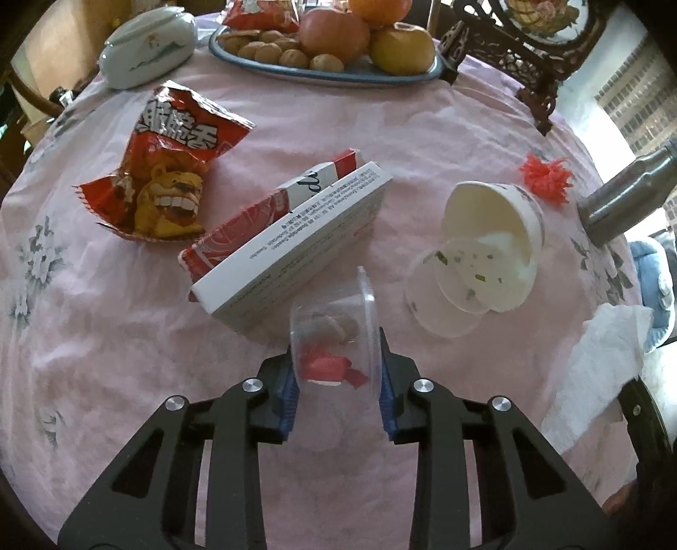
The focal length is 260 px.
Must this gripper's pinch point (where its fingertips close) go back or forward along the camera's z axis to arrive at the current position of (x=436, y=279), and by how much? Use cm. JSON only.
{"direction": "forward", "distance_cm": 2.3}

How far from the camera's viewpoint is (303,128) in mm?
179

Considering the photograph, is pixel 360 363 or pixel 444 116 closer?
pixel 360 363

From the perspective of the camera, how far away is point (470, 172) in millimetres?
198

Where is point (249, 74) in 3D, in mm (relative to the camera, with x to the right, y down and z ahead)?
(-93, -203, 201)

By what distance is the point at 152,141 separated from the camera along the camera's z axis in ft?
0.337

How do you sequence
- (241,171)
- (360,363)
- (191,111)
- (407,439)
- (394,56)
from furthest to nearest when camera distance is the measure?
(394,56) > (241,171) > (191,111) > (360,363) > (407,439)

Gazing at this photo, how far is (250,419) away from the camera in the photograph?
2.57 inches

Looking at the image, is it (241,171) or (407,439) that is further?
(241,171)

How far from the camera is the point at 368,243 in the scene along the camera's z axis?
0.505 feet

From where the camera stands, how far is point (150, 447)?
1.79 inches

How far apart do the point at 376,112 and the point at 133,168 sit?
19.8cm

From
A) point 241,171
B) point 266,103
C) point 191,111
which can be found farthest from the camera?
point 266,103

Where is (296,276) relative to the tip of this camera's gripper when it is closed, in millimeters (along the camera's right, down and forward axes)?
(-20, -32, -11)

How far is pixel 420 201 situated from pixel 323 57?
17.3 cm

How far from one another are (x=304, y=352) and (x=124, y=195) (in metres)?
0.127

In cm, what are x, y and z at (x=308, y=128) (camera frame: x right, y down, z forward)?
(-2.4, -11.0, 18.0)

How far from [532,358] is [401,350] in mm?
113

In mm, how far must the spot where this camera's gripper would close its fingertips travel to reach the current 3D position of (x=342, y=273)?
36

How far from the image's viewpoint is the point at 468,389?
133mm

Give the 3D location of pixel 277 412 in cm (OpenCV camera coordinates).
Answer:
(-1.9, 4.4, 7.1)

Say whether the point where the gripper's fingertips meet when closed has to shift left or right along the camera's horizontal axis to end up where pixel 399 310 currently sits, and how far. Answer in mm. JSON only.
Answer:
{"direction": "right", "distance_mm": 34}

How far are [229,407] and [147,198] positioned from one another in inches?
4.57

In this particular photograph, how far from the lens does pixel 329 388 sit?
12.2cm

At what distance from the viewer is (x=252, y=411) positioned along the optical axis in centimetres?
7.0

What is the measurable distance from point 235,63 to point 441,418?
1.020ft

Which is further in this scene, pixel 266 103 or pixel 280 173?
pixel 266 103
